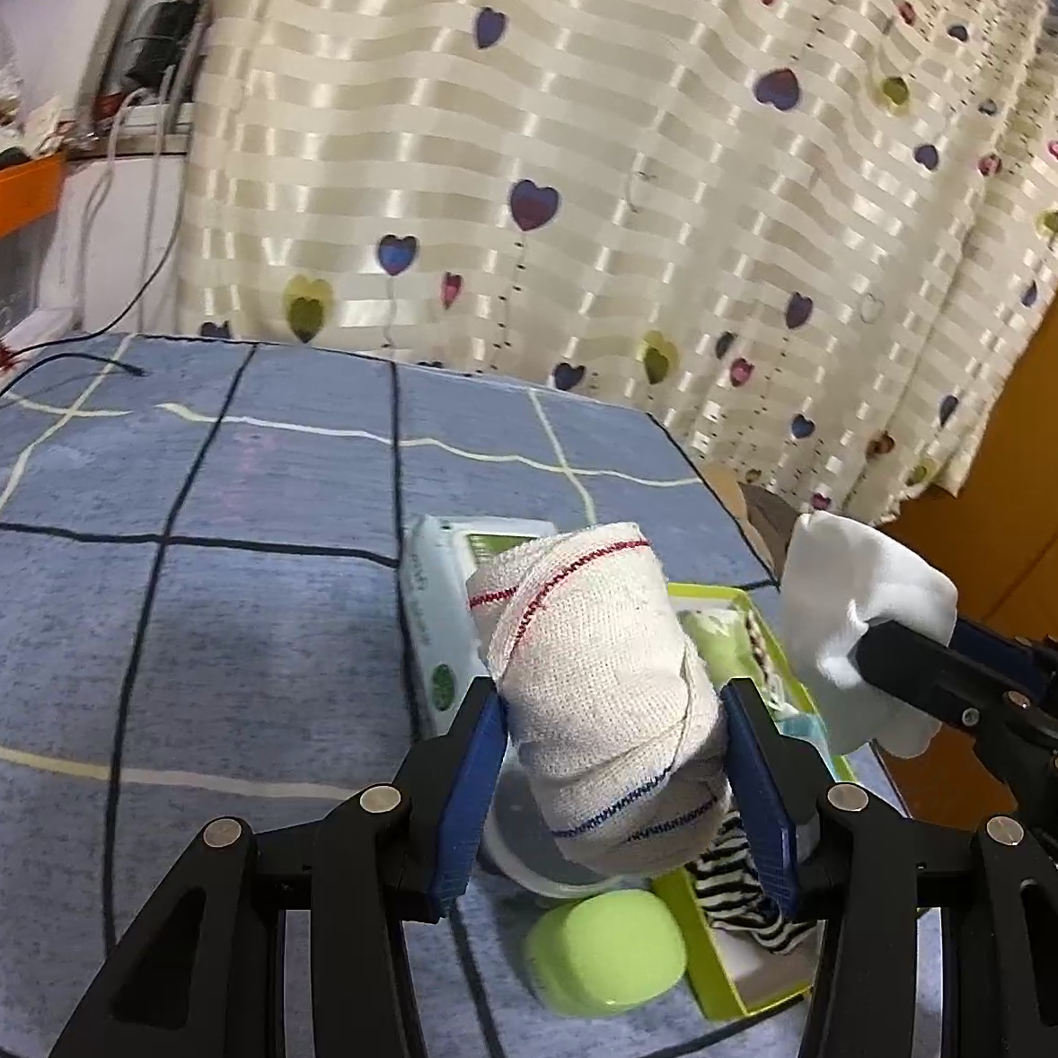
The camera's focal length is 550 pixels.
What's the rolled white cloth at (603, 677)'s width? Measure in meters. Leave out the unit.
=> 0.043
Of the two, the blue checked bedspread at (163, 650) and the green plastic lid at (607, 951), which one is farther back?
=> blue checked bedspread
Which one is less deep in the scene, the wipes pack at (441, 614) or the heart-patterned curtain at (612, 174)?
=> wipes pack
